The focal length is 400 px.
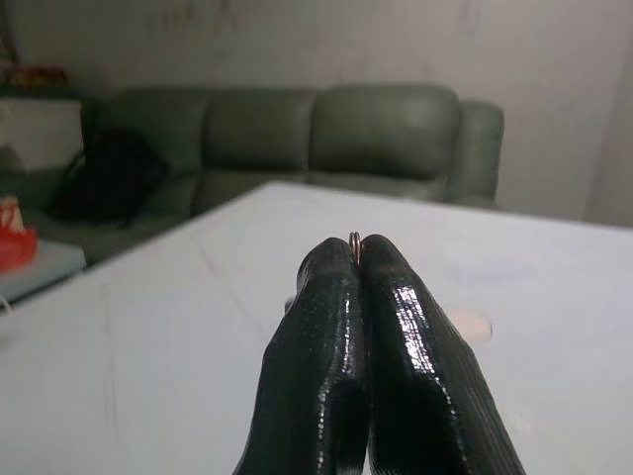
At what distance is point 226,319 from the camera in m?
0.352

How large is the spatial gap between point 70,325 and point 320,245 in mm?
331

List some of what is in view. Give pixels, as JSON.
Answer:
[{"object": "thin metal ring", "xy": [353, 238]}]

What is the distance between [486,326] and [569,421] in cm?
10.5

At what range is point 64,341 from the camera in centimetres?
31.8

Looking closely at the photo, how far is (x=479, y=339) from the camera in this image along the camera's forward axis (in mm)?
332

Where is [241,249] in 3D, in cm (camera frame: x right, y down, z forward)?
(-9.0, 2.5, 49.9)

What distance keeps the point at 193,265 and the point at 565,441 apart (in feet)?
1.212

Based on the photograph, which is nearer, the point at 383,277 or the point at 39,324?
the point at 383,277

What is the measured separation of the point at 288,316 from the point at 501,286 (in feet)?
1.345

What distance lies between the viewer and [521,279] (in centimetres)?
44.0

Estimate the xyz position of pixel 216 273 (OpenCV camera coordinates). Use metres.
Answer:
(-0.107, 0.048, 0.436)

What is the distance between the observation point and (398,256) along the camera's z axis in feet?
0.280

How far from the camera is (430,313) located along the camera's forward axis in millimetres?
67

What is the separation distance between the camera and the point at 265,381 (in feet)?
0.206

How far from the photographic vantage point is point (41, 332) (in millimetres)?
329

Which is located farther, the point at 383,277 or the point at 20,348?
the point at 20,348
